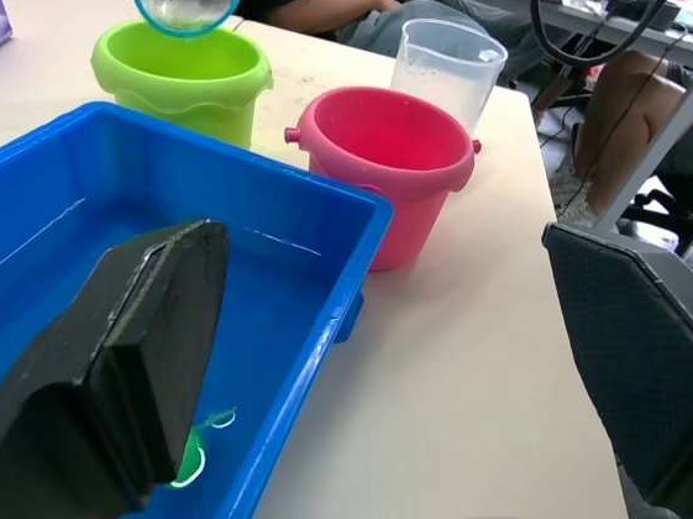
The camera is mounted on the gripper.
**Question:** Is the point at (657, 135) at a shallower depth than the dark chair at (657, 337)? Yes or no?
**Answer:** no

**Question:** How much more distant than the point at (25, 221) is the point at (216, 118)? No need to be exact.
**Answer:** 5 cm

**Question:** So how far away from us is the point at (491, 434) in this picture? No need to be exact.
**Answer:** 26 cm

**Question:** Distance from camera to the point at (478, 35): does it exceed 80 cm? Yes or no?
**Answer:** no

